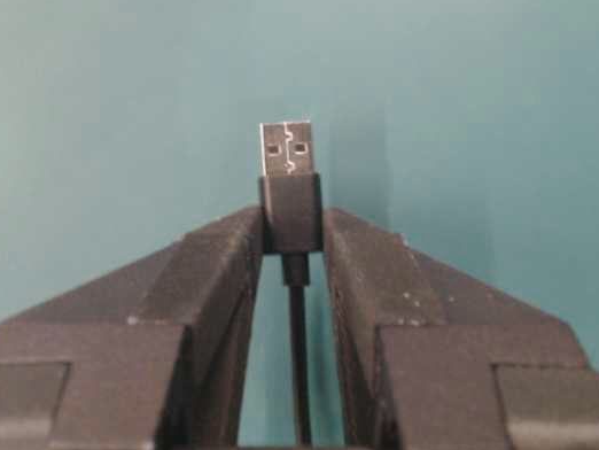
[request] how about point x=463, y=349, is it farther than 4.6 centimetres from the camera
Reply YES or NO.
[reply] YES
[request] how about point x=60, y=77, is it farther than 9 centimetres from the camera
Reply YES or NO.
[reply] YES
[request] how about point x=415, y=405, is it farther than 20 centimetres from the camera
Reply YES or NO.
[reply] NO
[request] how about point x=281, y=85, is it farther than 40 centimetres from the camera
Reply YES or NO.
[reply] NO
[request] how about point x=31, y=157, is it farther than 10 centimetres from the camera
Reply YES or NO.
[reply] YES
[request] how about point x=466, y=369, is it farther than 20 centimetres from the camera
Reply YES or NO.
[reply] NO
